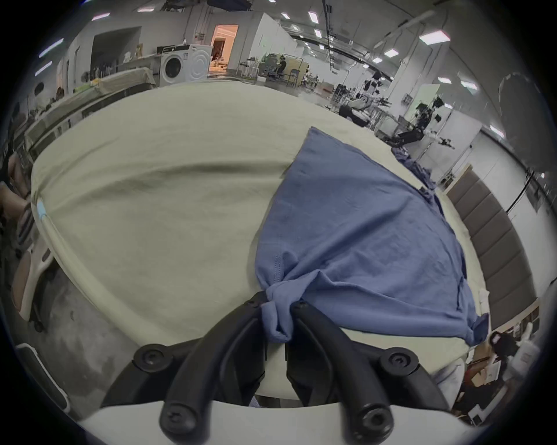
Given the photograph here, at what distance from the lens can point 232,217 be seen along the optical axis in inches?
5.95

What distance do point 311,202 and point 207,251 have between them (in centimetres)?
12.9

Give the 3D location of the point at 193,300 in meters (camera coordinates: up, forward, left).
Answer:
(-0.054, 0.098, 0.060)

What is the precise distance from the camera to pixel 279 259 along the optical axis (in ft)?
0.43

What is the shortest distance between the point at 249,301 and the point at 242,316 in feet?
0.05

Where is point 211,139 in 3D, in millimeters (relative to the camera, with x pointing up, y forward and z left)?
(132, 223, 105)

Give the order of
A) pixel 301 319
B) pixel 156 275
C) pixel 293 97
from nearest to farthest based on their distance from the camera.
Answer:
pixel 301 319
pixel 156 275
pixel 293 97

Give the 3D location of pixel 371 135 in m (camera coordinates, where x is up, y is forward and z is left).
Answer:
(0.520, 0.782, -0.549)

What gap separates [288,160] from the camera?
0.24 m

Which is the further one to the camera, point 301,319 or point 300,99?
point 300,99

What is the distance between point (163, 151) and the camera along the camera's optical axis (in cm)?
17.6

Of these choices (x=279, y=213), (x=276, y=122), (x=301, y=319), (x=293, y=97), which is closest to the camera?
(x=301, y=319)

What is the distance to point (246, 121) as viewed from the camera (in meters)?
0.31

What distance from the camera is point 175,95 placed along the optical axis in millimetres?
366

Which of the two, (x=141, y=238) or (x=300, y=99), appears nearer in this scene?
(x=141, y=238)

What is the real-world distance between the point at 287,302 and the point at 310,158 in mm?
243

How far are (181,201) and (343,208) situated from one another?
190mm

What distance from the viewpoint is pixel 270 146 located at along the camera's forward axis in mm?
258

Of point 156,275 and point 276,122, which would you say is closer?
point 156,275

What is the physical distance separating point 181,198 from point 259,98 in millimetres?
580

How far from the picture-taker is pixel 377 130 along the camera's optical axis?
317.6 cm

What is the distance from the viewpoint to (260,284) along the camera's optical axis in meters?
0.12

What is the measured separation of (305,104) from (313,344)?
0.93 m
